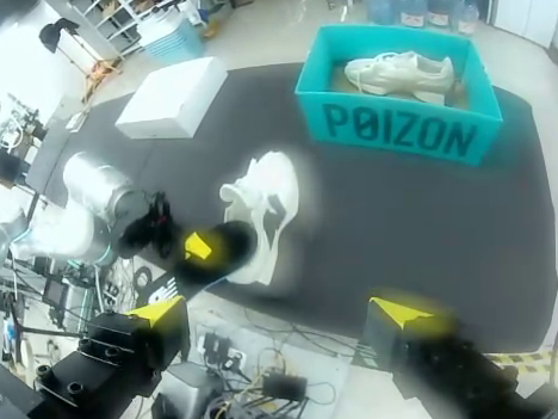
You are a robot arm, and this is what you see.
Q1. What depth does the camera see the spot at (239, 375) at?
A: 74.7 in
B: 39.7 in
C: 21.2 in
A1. B

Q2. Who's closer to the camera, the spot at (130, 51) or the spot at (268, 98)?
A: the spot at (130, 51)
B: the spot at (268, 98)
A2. B

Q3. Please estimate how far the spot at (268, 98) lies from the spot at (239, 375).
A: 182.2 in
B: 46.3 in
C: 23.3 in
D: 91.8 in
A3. B

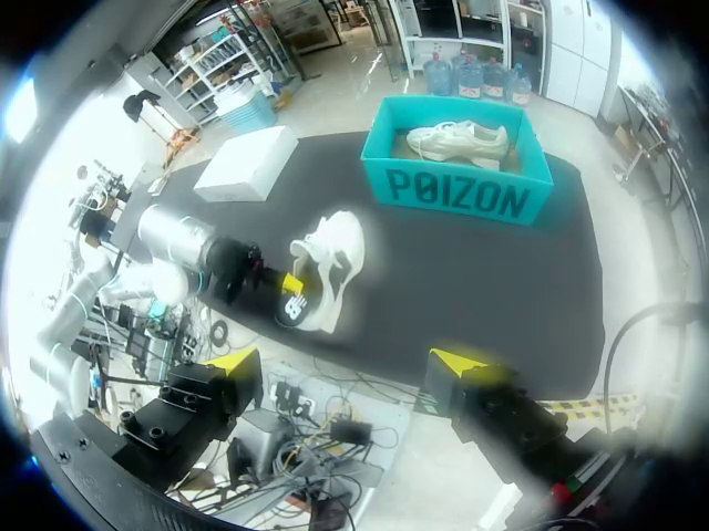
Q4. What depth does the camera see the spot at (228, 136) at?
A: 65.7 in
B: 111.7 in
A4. B

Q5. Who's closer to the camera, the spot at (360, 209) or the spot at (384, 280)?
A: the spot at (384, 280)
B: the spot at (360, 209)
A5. A

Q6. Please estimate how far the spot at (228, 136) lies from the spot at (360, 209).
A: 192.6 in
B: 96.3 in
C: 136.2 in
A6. C

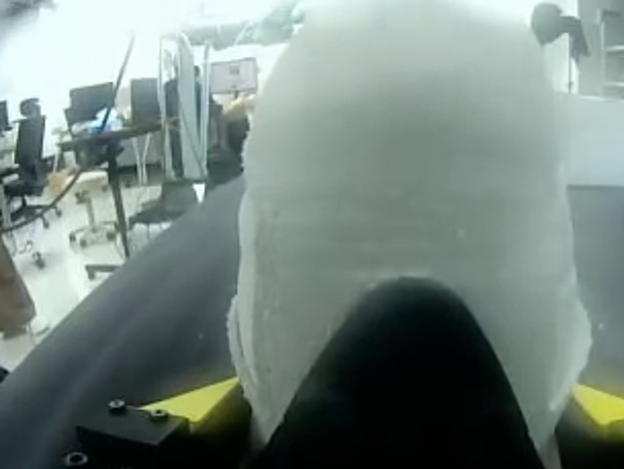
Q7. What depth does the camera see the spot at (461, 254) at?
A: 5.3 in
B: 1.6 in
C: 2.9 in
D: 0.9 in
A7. C

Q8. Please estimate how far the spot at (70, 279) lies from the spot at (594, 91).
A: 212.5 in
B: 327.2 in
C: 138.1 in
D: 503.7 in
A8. A

